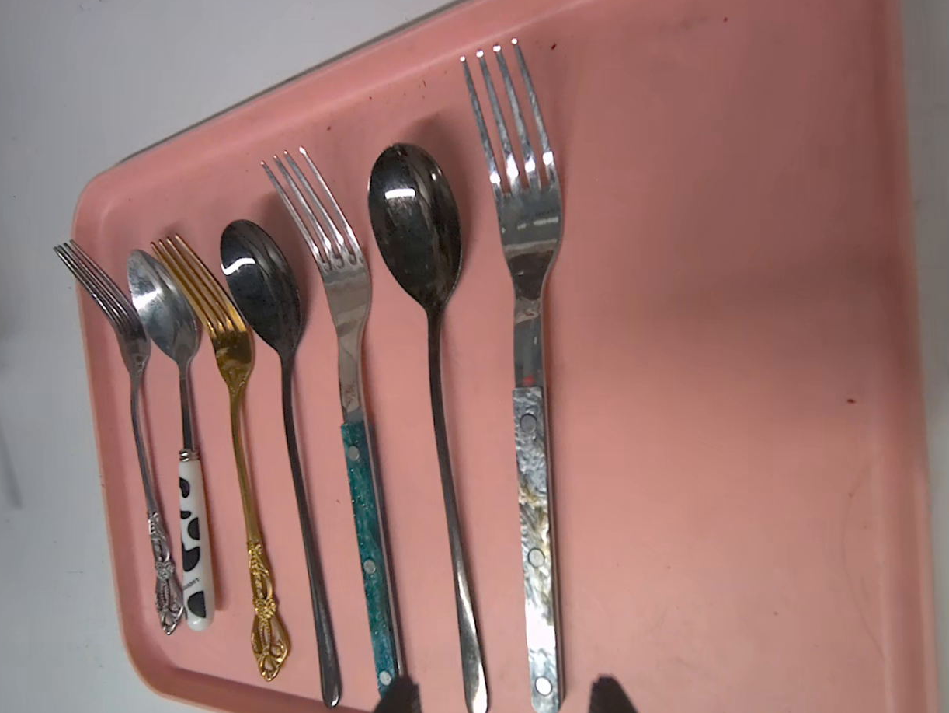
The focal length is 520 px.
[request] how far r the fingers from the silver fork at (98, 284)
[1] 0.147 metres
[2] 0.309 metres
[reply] 2
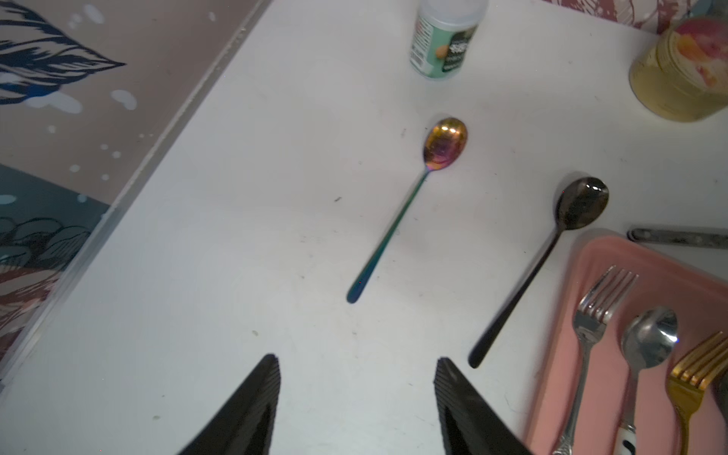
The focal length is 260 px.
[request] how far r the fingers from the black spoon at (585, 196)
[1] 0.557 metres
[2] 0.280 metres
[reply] 2
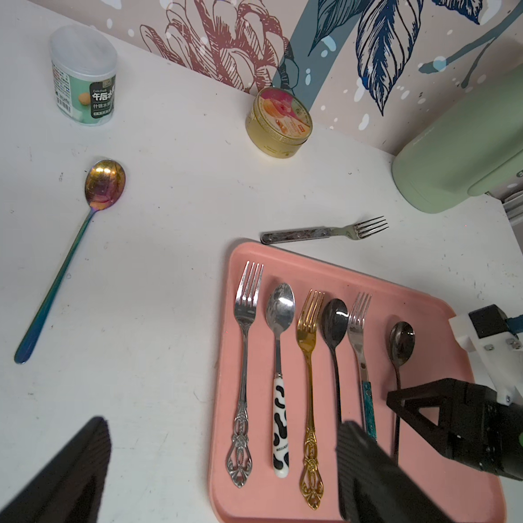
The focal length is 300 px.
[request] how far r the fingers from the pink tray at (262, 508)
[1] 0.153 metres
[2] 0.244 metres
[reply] 2
